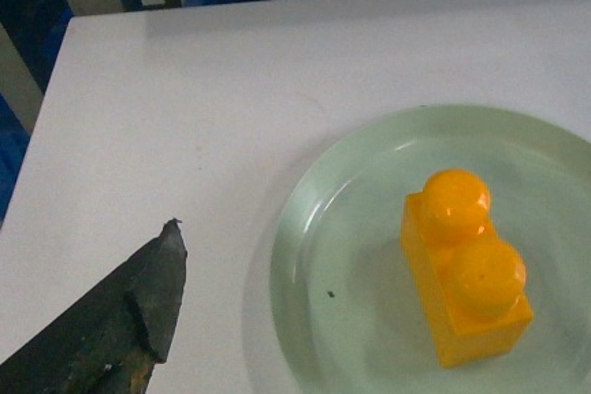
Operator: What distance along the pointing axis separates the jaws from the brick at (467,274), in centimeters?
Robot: 6.5
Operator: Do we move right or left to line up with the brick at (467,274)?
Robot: right
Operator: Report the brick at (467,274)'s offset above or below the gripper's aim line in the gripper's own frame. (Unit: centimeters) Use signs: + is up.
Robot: -6.9
